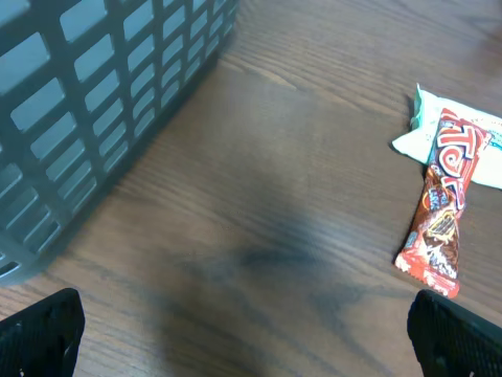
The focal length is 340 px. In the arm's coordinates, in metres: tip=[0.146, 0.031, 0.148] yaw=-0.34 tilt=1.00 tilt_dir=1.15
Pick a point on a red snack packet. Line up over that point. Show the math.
Red snack packet: at (427, 258)
Going straight down, the gripper lands at: (211, 357)
Error right in the image ~ 0.169 m
Error up in the image ~ 0.074 m
Image right, in the arm's axes = (cos(yaw), sin(yaw)) = (cos(-0.34), sin(-0.34)) = (0.943, -0.333)
Image up, in the arm's axes = (-sin(yaw), cos(yaw)) = (0.333, 0.943)
Move = error right * image right + error up * image up = 0.169 * (0.943, -0.333) + 0.074 * (0.333, 0.943) = (0.184, 0.014) m
New position = tip + move = (0.146, 0.031) + (0.184, 0.014) = (0.330, 0.045) m
Distance to move = sqrt(0.184**2 + 0.014**2) = 0.185 m
Lined up already (within 0.02 m)? 0.185 >= 0.02, so no
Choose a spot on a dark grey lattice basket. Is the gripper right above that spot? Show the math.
Dark grey lattice basket: at (48, 80)
Going straight down, the gripper lands at: (211, 357)
Error right in the image ~ -0.083 m
Error up in the image ~ 0.094 m
Image right, in the arm's axes = (cos(yaw), sin(yaw)) = (cos(-0.34), sin(-0.34)) = (0.943, -0.333)
Image up, in the arm's axes = (-sin(yaw), cos(yaw)) = (0.333, 0.943)
Move = error right * image right + error up * image up = -0.083 * (0.943, -0.333) + 0.094 * (0.333, 0.943) = (-0.047, 0.116) m
New position = tip + move = (0.146, 0.031) + (-0.047, 0.116) = (0.099, 0.147) m
Distance to move = sqrt((-0.047)**2 + 0.116**2) = 0.125 m
Lined up (within 0.02 m)? 0.125 >= 0.02, so no
